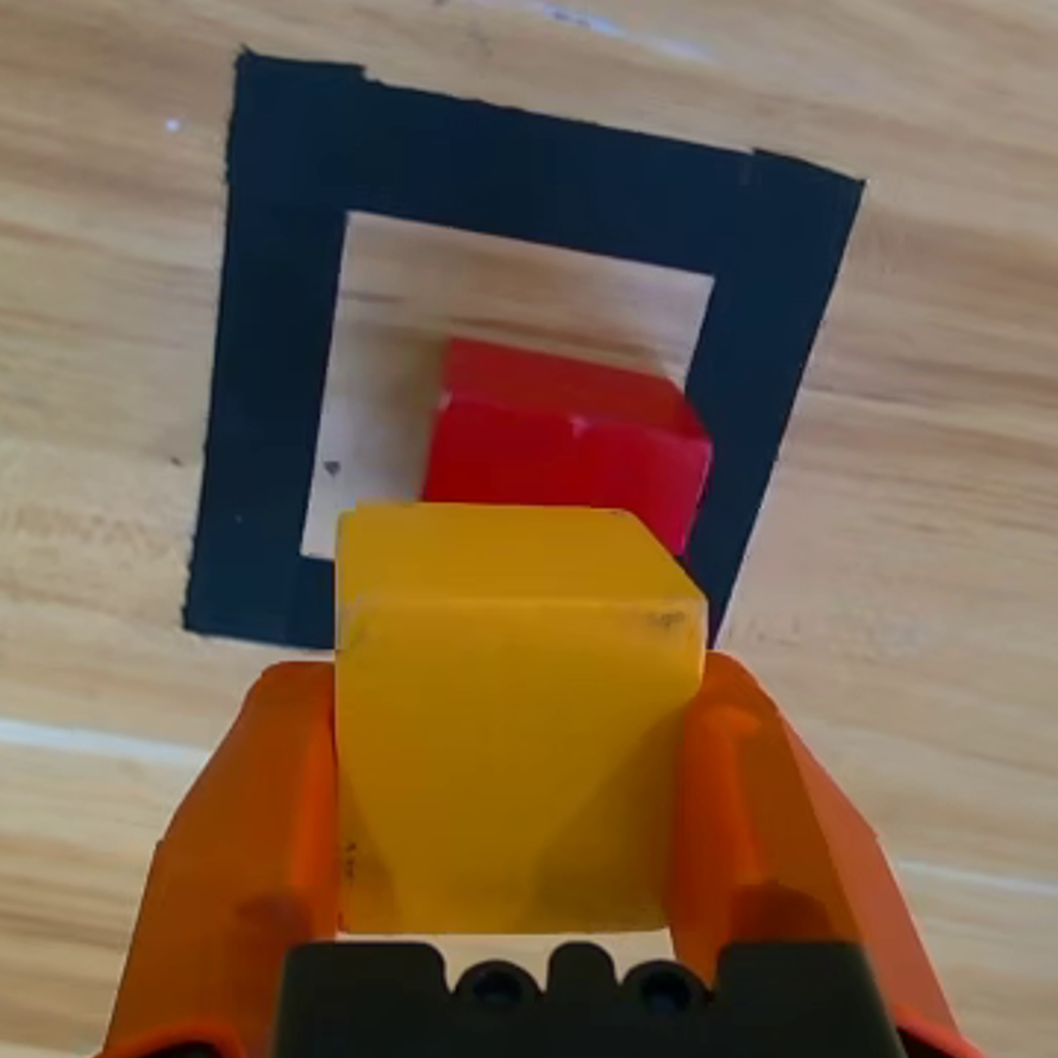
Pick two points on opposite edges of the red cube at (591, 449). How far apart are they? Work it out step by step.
Actual size ≈ 4.0 cm
Endpoints: (436, 414), (706, 475)
Size in pixels = √((706 − 436)² + (475 − 414)²) = 277 px
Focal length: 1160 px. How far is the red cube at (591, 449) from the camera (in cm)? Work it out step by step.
Depth = focal length × actual size / size in pixels = 1160 × 4.0 / 277 = 16.8 cm
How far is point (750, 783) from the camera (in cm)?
11.3
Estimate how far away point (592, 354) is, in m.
0.200
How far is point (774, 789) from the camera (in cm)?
11.2
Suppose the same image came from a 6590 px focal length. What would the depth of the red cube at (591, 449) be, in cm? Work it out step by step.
Depth = focal length × actual size / size in pixels = 6590 × 4.0 / 277 = 95.2 cm
